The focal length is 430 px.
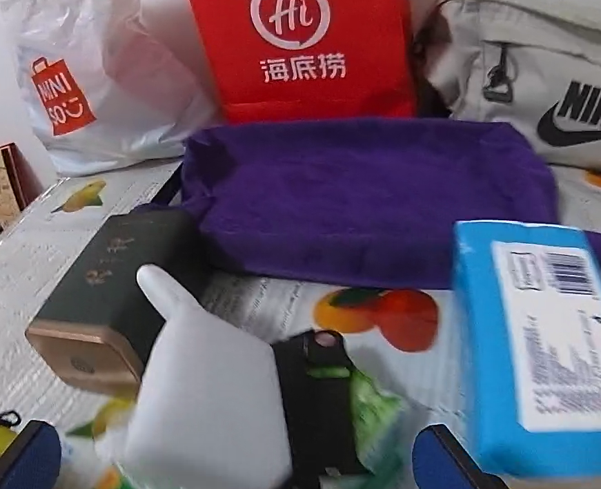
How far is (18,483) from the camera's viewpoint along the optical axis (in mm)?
68

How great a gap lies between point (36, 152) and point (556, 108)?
0.895 m

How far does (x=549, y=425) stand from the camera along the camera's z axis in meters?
0.141

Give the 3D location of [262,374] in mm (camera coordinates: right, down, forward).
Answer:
(-16, 56, 179)

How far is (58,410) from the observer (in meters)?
0.239

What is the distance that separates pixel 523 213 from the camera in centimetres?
31.3

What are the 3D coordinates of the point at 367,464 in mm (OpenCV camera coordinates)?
(33, 98, 174)

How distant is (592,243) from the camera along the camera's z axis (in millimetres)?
251

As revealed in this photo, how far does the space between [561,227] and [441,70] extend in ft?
0.880

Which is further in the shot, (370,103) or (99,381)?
(370,103)

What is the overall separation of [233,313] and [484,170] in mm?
273

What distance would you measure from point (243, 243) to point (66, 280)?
0.413 feet

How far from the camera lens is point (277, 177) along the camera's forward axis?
428 mm

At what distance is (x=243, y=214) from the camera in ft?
1.255

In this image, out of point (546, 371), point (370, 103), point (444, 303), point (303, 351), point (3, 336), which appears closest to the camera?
point (546, 371)

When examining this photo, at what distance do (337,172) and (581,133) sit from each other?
0.270 m

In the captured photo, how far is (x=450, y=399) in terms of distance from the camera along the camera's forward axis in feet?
0.719

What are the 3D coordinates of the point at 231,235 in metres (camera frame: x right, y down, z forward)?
(-0.049, -0.007, 0.303)

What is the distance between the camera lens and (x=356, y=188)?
0.392 metres

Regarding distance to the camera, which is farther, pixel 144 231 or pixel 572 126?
pixel 572 126

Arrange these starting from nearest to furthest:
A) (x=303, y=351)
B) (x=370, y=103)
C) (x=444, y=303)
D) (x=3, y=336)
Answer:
1. (x=303, y=351)
2. (x=444, y=303)
3. (x=3, y=336)
4. (x=370, y=103)

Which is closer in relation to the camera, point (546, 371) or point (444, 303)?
point (546, 371)

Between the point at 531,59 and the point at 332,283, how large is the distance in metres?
0.316
